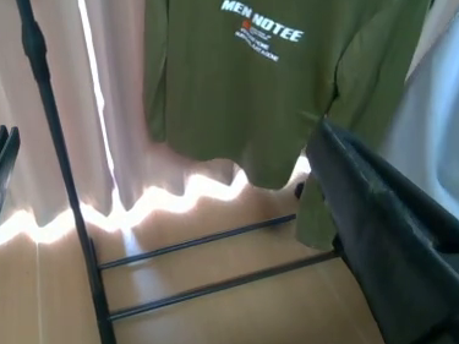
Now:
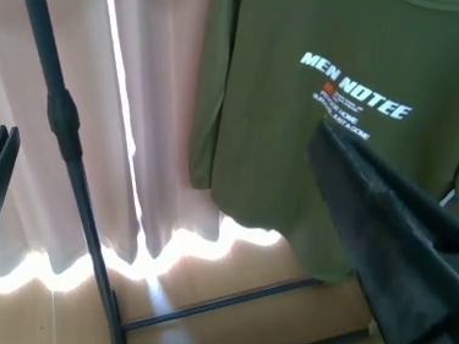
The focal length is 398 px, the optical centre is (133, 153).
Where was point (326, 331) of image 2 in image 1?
[278, 266]
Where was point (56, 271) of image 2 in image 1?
[40, 224]
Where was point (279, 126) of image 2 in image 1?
[212, 64]
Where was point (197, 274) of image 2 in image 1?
[166, 225]
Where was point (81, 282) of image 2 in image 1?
[63, 234]
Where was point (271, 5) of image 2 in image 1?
out of view
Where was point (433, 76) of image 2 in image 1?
[308, 7]
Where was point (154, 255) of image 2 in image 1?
[127, 208]
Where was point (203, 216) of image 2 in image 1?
[170, 173]
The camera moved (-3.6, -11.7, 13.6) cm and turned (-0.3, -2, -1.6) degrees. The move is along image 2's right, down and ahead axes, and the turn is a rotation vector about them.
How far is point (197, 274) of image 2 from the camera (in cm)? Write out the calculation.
Match in image 1: (166, 225)
Lens distortion: small
Without the rotation = (166, 225) rotated by (0.3, 2, 1.6) degrees = (178, 224)
Parallax in y = 224 - 274 = -50 px
Pixels from centre = 224 - 153 = 71 px
Depth = (focal length · move down - pixels from centre · move ahead) / parallax = (398 · (-11.7) - 71 · 13.6) / (-50) = (-4656.6 - 965.6) / (-50) = -5622.2 / (-50) = 112.4 cm
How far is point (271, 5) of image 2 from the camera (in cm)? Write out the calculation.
Match in image 1: out of view, so can't triangulate
Estimated depth ≈ 44.8 cm
